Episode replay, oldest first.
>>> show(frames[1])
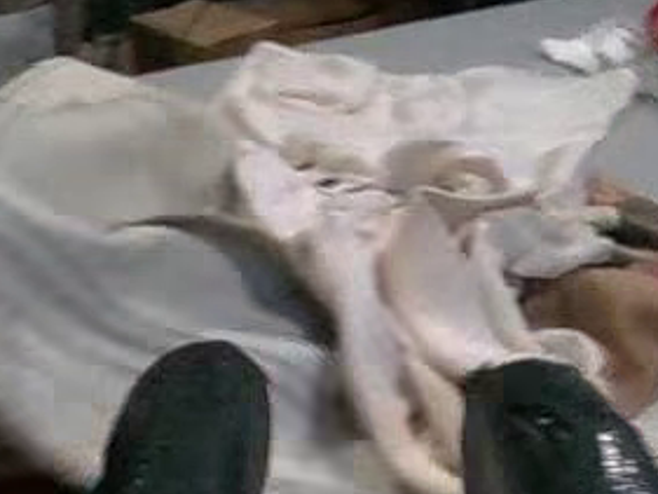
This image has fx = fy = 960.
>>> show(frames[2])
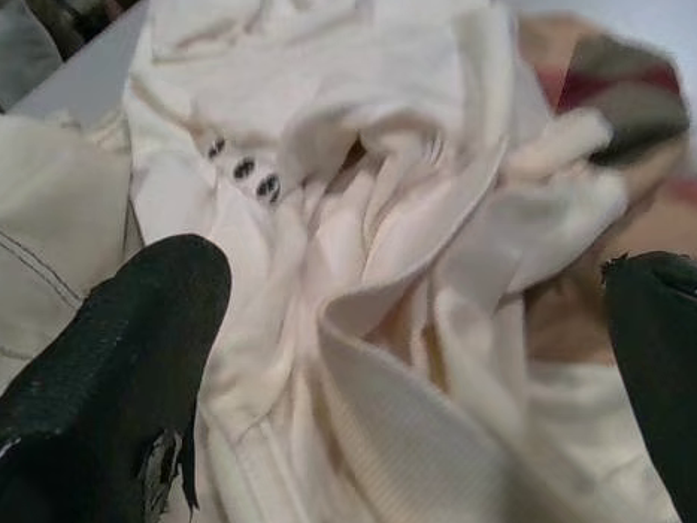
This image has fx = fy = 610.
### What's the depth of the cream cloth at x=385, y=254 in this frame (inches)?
5.7 inches

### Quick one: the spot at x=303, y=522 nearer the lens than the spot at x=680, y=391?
no

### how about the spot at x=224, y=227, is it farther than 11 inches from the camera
no

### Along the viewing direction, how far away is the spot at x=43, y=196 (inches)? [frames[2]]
8.4 inches

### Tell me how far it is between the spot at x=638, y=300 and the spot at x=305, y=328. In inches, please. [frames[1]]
5.0 inches

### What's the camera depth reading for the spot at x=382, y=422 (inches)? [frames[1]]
10.1 inches

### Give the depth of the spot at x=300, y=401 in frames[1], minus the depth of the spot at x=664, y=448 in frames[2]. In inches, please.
7.2 inches

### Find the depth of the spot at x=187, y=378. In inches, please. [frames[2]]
3.3 inches

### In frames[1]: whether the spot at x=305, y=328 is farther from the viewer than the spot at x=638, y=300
no

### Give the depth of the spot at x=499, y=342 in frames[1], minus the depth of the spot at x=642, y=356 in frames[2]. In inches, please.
8.5 inches

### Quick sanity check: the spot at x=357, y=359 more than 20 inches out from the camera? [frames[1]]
no

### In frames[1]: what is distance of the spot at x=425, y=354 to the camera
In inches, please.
11.3 inches

